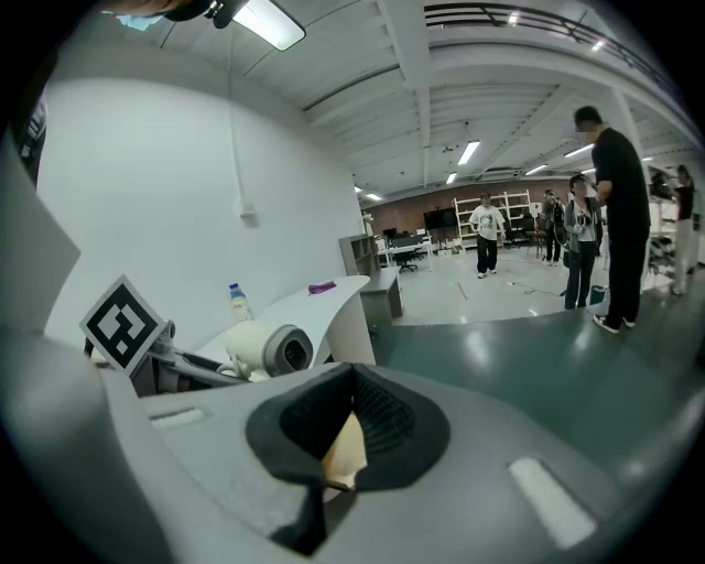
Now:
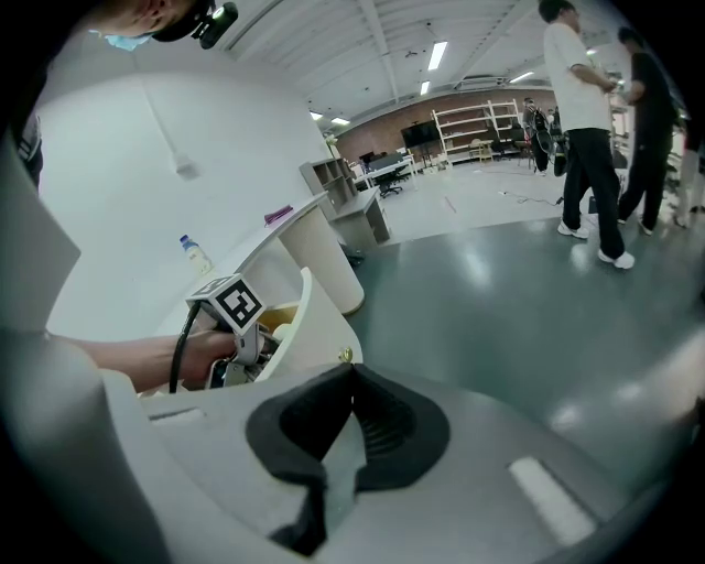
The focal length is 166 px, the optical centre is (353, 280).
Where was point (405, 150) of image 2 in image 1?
[425, 231]
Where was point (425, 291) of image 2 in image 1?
[436, 379]
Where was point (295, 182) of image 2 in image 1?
[334, 254]
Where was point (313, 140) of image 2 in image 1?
[352, 215]
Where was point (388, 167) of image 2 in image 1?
[408, 247]
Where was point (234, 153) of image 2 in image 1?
[291, 215]
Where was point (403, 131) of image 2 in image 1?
[426, 214]
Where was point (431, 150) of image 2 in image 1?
[447, 234]
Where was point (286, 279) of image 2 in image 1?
hidden
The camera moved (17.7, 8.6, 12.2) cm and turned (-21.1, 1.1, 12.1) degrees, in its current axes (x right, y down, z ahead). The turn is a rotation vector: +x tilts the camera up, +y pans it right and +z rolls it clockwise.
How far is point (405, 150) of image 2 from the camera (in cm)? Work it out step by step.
In image 1: (425, 231)
Lens distortion: too large to triangulate
Depth by eye ≈ 490.4 cm
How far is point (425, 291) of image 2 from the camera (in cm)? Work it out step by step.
In image 1: (436, 379)
Lens distortion: too large to triangulate
Depth by eye ≈ 105.8 cm
